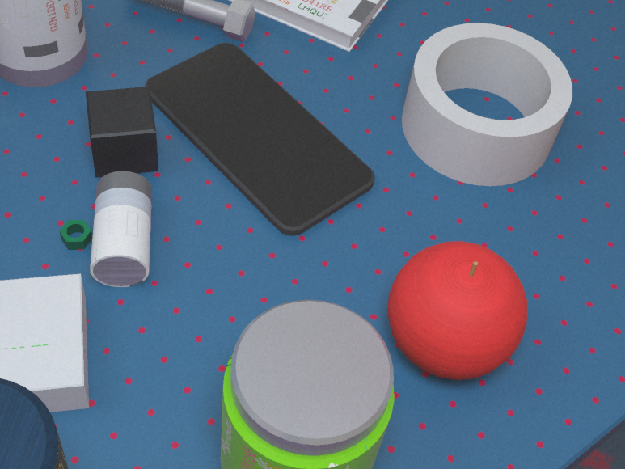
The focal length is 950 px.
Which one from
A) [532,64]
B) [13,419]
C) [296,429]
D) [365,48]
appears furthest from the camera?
[365,48]

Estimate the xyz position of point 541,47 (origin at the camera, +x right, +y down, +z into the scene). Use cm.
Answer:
(15.4, -12.6, 64.0)

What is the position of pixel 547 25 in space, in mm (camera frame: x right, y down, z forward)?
(180, -160, 728)

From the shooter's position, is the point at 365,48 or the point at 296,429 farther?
the point at 365,48

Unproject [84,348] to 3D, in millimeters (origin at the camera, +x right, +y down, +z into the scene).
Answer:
(-122, 61, 507)

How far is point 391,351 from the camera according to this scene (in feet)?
1.79

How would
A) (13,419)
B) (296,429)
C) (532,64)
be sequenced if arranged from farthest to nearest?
(532,64) > (296,429) > (13,419)

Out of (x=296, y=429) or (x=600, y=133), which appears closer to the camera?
(x=296, y=429)

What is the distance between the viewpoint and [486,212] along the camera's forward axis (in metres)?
0.61

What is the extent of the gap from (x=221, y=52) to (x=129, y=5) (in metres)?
0.09

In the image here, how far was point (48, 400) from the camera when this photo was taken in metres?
0.49

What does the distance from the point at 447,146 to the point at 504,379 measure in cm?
15.6

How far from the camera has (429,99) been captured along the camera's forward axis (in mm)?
601

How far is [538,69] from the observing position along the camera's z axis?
0.64 meters

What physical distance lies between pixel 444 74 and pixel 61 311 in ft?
1.01

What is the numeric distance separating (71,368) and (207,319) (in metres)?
0.09

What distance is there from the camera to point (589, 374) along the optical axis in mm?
548

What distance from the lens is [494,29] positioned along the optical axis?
646mm

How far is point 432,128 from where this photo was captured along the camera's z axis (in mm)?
608

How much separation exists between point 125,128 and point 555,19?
1.162ft

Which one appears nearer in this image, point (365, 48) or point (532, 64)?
point (532, 64)

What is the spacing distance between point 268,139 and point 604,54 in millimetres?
274

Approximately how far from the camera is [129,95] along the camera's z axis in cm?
59.1
